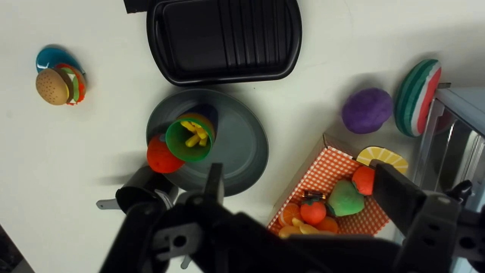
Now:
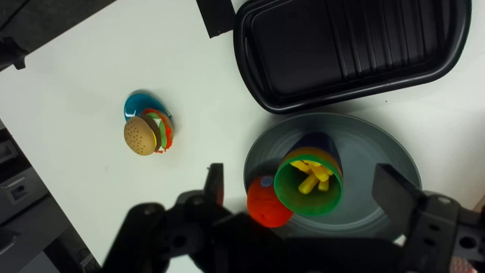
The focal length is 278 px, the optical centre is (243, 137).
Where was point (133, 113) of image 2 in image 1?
[46, 66]
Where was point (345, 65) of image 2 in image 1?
[229, 58]
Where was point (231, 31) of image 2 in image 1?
[145, 12]
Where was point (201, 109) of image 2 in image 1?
[114, 72]
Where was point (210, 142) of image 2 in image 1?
[120, 101]
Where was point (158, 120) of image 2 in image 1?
[72, 75]
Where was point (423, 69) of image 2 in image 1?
[275, 70]
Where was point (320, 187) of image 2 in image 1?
[200, 143]
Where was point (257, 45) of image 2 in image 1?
[166, 28]
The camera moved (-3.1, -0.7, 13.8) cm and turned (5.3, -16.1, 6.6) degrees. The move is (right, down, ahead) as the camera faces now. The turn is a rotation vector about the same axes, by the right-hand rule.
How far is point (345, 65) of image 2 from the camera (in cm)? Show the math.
Match in image 1: (229, 58)
Lens distortion: small
Without the rotation = (229, 58) rotated by (-5.3, 16.1, -6.6) degrees = (300, 81)
Parallax in x = 300 - 345 = -45 px
Pixels from centre = 300 - 243 = 57 px
Depth = (focal length × move right - pixels from centre × move ahead) / parallax = (278 × (-3.1) - 57 × 13.8) / (-45) = (-861.8 - 786.6) / (-45) = -1648.4 / (-45) = 36.6 cm
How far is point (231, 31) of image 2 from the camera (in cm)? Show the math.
Match in image 1: (145, 12)
Lens distortion: small
Without the rotation = (145, 12) rotated by (-5.3, 16.1, -6.6) degrees = (218, 55)
Parallax in y = 55 - 31 = 24 px
Pixels from centre = 55 - 137 = -82 px
Depth = (focal length × move down - pixels from centre × move ahead) / parallax = (278 × (-0.7) - (-82) × 13.8) / 24 = (-194.6 - (-1131.6)) / 24 = 937 / 24 = 39.0 cm
